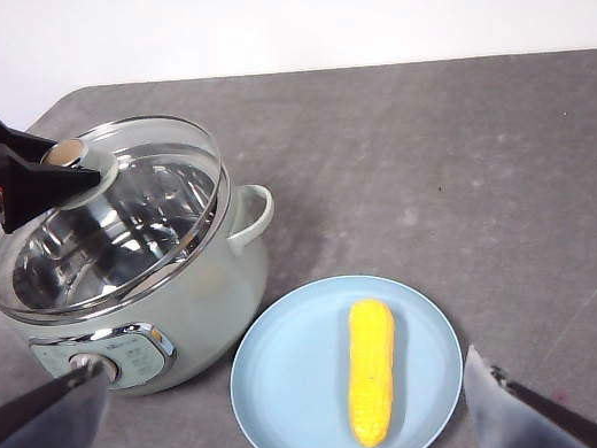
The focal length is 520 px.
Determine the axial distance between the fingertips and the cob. ~24.3 cm
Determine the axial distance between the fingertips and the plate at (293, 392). ~27.2 cm
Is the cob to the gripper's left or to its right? Right
